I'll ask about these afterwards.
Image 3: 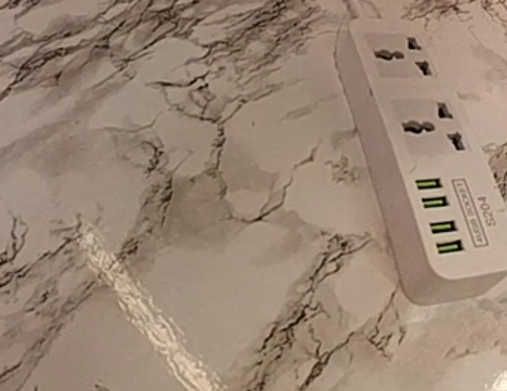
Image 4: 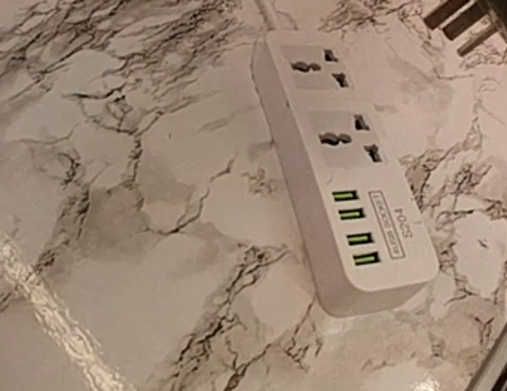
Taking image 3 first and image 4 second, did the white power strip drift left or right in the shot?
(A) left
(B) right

A

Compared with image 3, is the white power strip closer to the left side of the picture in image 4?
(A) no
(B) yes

B

